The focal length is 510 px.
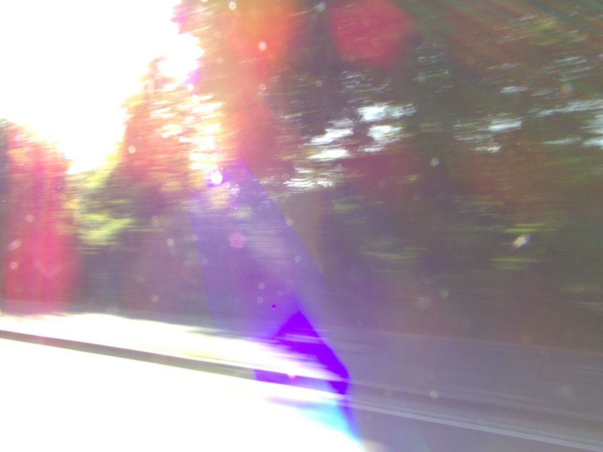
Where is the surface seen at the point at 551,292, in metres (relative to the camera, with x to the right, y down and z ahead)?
(3.65, 0.95, 7.91)

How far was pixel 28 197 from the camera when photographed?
12.5m

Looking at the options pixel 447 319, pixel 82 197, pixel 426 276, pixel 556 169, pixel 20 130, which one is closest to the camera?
pixel 447 319

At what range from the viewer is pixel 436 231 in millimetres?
8530

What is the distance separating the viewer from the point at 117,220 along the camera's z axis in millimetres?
12395

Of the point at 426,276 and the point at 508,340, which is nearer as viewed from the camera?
the point at 508,340

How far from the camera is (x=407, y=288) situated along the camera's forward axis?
380 inches

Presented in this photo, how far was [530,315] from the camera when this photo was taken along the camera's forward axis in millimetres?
7829

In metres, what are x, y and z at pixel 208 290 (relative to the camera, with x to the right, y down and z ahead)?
(-1.75, 1.16, 9.33)

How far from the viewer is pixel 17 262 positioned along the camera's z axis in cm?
1211

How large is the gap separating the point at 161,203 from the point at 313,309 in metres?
5.41

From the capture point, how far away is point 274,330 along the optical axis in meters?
8.05

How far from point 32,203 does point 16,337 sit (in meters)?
6.01

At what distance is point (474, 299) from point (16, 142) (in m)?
12.7

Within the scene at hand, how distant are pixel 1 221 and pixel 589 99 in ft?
43.8

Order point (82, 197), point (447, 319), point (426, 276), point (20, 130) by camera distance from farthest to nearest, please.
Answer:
point (20, 130)
point (82, 197)
point (426, 276)
point (447, 319)

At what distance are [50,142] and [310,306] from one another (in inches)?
380

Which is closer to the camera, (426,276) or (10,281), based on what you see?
(426,276)

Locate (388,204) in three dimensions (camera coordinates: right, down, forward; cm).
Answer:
(146, -35, 896)

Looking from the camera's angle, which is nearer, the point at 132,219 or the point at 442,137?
the point at 442,137

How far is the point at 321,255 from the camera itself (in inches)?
385

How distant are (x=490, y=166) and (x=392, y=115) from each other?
1800 mm

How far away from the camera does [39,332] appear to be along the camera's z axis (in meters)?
7.84
